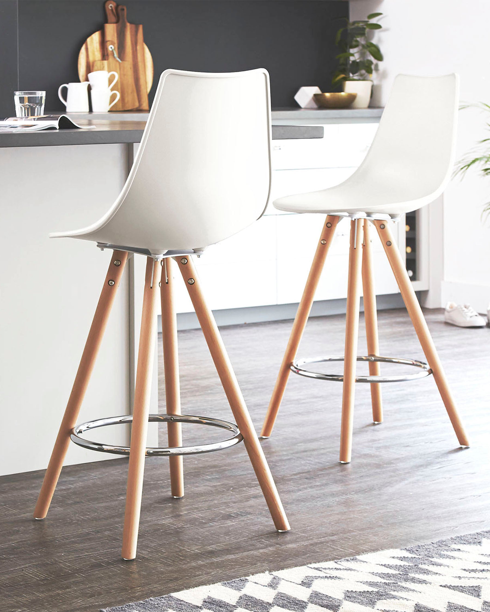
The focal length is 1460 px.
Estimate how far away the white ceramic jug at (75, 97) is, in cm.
745.9
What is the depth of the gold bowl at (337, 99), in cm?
811.1
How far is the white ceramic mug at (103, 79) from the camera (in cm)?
746.5
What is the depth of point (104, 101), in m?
7.507
